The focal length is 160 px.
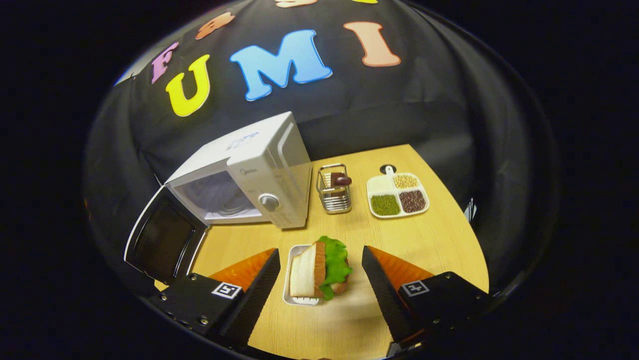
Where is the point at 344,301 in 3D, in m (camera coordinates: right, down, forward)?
(0.048, 0.259, 0.226)

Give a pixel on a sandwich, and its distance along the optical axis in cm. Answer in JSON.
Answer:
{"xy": [322, 267], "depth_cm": 20.4}

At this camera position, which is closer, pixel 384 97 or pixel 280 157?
pixel 280 157

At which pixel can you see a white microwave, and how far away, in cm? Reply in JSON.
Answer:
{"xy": [249, 175], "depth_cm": 27.2}

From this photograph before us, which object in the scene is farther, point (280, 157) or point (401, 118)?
point (401, 118)

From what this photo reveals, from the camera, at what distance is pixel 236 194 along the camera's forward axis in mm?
510

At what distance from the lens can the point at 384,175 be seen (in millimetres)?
444

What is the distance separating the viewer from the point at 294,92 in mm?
474

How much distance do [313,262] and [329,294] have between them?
2.61 inches

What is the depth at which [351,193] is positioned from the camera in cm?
45.4

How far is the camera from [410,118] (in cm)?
51.1

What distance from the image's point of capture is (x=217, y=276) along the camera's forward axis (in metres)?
0.079

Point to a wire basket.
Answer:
[333, 190]

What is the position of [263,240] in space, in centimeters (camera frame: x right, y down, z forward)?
(-15.6, 18.1, 39.8)

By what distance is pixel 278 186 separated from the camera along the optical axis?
11.70 inches

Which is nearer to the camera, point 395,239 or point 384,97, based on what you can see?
point 395,239

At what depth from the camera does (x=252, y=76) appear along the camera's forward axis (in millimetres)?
415

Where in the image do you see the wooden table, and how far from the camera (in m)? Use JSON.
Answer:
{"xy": [439, 245], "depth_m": 0.245}

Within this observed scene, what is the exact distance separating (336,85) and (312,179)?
0.394m

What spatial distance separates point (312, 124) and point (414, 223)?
0.491 meters

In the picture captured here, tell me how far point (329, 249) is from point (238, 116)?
1.972 ft
